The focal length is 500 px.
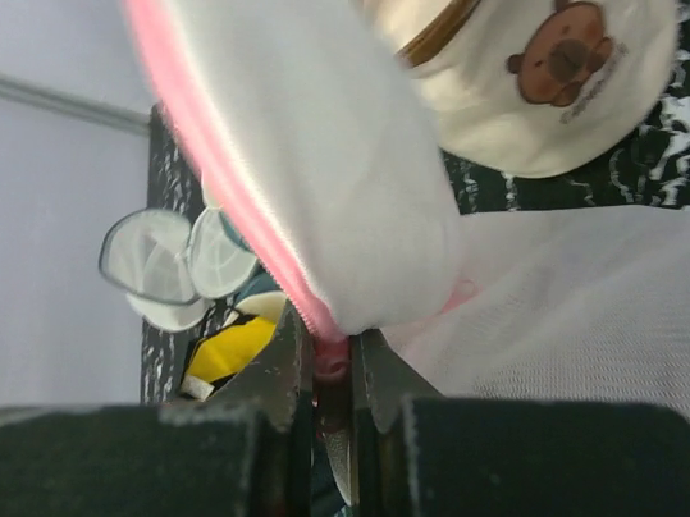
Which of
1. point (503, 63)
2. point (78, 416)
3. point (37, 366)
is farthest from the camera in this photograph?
point (37, 366)

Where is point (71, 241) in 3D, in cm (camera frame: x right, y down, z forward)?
(-48.6, -3.1, 88.0)

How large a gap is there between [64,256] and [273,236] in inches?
35.19

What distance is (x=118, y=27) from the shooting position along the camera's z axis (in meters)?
0.735

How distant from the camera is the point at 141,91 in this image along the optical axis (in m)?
0.920

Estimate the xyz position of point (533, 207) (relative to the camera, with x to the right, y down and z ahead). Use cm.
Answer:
(14.9, -4.0, 39.7)

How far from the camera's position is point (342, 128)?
0.407 ft

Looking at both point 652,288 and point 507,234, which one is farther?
point 507,234

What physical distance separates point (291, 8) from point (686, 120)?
0.322 meters

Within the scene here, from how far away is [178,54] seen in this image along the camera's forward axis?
0.317 ft

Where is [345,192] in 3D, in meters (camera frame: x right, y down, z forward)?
(0.000, -0.016, 0.125)

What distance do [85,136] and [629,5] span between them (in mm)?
920

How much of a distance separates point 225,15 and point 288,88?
0.020 meters

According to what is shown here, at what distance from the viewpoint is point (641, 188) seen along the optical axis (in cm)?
34.2

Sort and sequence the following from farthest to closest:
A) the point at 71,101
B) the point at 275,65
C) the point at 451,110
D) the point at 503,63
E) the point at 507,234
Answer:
the point at 71,101 → the point at 507,234 → the point at 451,110 → the point at 503,63 → the point at 275,65

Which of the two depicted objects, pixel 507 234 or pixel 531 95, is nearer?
pixel 531 95

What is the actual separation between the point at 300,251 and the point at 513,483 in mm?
87

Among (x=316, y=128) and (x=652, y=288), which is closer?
(x=316, y=128)

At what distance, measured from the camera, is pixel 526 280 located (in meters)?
0.383

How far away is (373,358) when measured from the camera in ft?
0.331

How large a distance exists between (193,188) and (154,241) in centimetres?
10.6

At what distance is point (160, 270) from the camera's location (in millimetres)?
762

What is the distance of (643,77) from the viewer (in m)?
0.322
